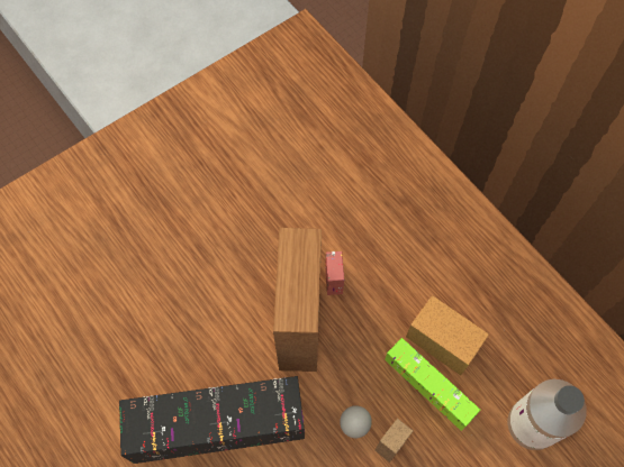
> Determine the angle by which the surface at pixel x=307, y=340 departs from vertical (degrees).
0 degrees.
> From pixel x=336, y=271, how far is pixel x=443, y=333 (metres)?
0.160 meters.
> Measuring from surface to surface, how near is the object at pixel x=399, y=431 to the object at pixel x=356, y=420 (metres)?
0.020 meters.
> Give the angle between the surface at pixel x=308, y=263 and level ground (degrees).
0 degrees.
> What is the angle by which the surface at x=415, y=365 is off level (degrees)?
0 degrees.
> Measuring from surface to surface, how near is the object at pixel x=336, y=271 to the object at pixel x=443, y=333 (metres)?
0.104 meters.
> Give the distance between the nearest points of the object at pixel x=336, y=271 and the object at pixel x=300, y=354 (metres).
0.008 meters.
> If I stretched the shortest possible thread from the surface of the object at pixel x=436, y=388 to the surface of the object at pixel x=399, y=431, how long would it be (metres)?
0.059 meters.
